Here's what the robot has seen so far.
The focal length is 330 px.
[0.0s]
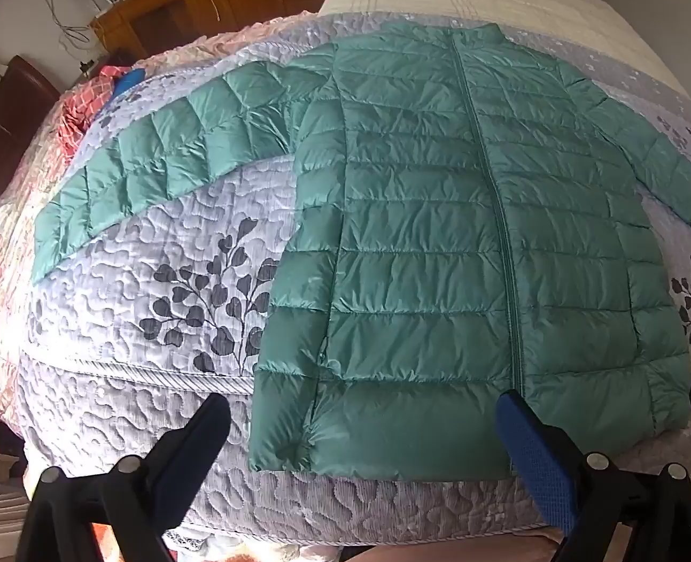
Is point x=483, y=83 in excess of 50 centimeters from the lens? no
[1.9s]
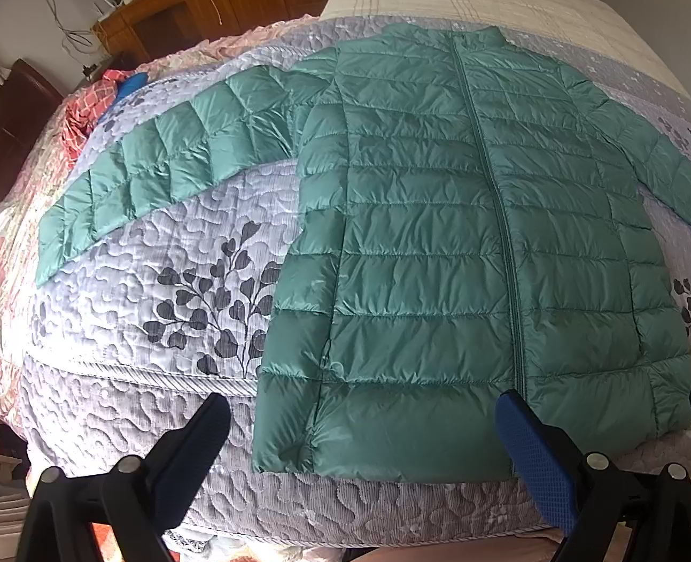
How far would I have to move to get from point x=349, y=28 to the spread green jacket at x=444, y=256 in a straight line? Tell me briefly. ~44.8 centimeters
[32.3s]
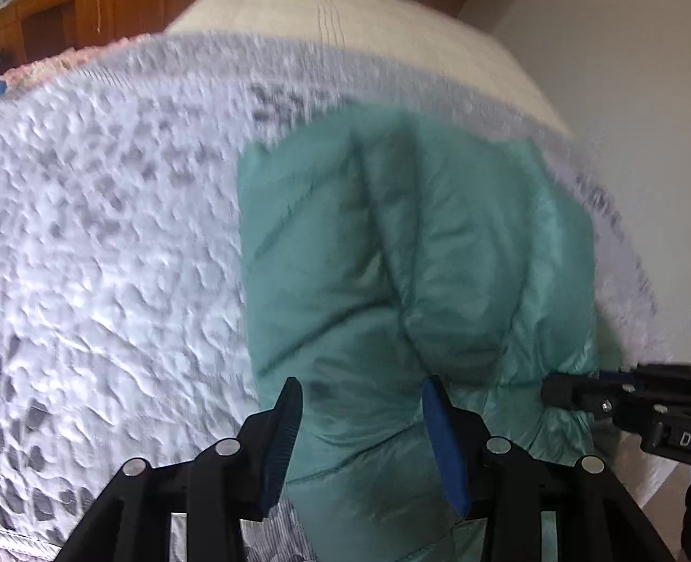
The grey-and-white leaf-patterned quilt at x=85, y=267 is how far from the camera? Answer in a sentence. The depth is 17.4 centimeters.
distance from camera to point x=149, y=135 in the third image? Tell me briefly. About 23.2 centimeters.
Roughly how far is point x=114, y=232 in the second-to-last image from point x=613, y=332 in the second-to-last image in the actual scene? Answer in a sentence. It comes to 52.2 centimeters.
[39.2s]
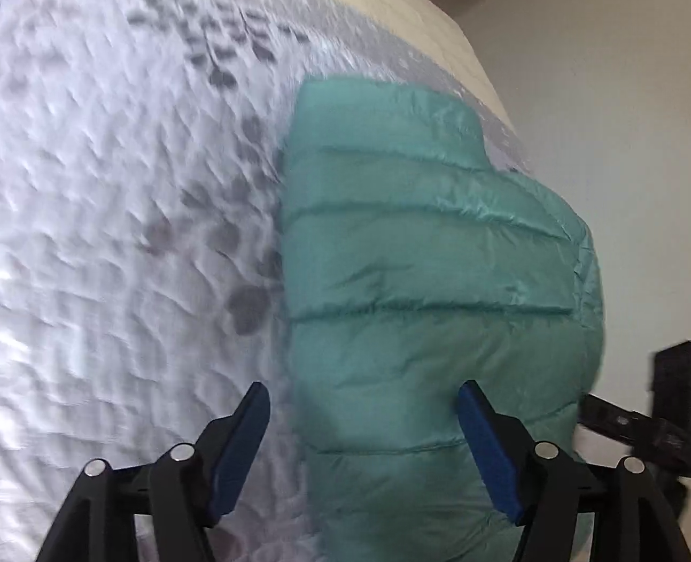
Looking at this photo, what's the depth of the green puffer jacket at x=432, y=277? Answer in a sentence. It's about 13.8 centimeters away.
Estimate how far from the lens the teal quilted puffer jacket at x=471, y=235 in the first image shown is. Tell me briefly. About 26.7 centimeters.
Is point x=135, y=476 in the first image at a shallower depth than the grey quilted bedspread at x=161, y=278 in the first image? yes
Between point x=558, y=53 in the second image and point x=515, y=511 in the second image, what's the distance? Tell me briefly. Around 69.0 centimeters.
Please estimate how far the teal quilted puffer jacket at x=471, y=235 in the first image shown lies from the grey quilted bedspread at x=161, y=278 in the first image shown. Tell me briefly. ~30.5 centimeters
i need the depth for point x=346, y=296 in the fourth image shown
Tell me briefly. 13.2 centimeters from the camera.
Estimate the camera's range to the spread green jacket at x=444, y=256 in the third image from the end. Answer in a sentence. That's 26.9 centimeters.
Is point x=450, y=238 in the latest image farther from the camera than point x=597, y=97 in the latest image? no
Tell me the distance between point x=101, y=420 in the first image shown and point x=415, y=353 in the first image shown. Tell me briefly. About 33.1 centimeters.
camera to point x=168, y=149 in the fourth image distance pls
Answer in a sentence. That's 14.9 centimeters.
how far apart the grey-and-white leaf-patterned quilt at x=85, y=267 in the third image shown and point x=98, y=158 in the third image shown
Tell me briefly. Roughly 10.9 centimeters in a straight line.
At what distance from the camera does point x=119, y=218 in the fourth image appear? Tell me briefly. Roughly 12.5 centimeters from the viewpoint.
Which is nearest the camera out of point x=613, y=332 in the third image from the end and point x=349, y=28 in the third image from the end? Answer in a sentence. The closer one is point x=613, y=332 in the third image from the end.
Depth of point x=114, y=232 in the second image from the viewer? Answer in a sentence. It's 30.7 centimeters away.
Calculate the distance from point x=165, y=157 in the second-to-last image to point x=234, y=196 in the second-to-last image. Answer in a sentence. That's roughly 7.7 centimeters.
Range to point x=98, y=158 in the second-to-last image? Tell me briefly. About 20.9 centimeters from the camera.
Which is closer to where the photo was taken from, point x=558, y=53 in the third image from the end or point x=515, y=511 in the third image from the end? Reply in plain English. Looks like point x=515, y=511 in the third image from the end.
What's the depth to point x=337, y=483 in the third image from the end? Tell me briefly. About 23.2 centimeters from the camera.
